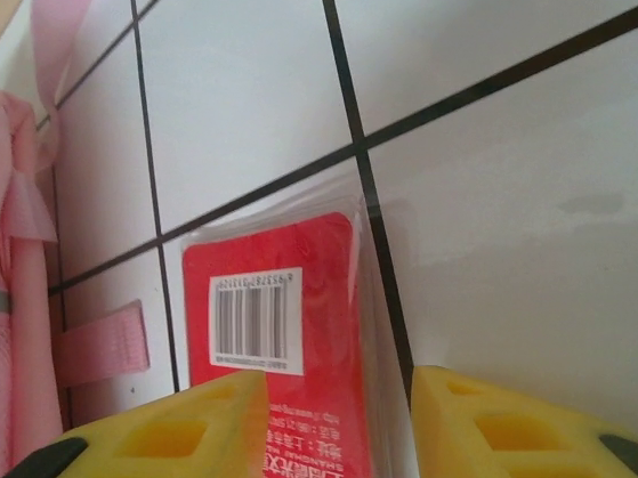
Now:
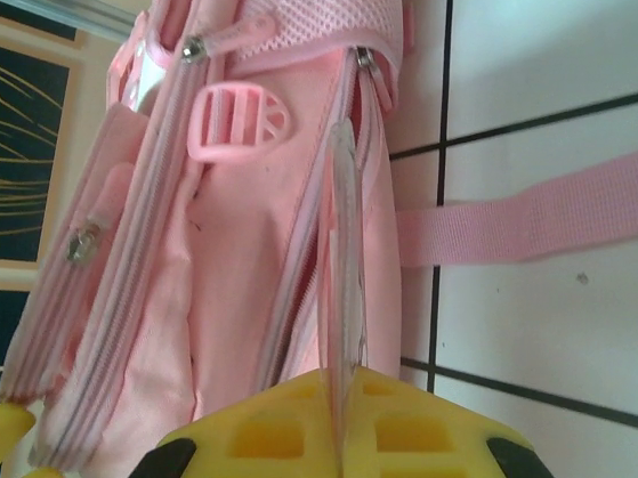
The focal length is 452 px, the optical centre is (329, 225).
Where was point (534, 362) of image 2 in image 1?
out of view
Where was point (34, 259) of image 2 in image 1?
out of view
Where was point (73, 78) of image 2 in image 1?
out of view
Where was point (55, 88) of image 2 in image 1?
out of view
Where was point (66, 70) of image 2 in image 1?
out of view
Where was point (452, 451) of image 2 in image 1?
on the gripper
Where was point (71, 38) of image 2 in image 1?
out of view
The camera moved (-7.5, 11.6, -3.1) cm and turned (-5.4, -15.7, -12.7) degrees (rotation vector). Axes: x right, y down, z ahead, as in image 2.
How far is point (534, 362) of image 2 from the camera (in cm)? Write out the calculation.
In image 1: out of view, so can't triangulate
Depth by eye ~ 15.9 cm
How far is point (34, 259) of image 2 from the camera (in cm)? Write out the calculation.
In image 1: out of view, so can't triangulate
Depth by eye ~ 66.0 cm
